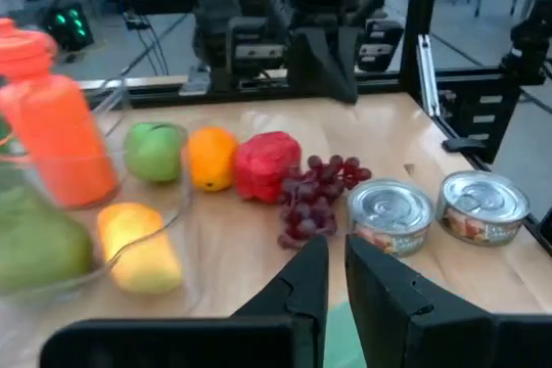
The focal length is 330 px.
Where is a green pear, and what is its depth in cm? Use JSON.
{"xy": [39, 250], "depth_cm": 27.1}
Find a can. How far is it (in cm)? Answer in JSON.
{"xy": [391, 209], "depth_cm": 33.4}
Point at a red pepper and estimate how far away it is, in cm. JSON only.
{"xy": [268, 153], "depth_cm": 36.9}
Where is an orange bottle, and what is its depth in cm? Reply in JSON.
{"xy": [41, 103], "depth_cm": 32.4}
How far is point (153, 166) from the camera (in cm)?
39.8
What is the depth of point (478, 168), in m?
0.444
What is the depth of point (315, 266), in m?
0.080
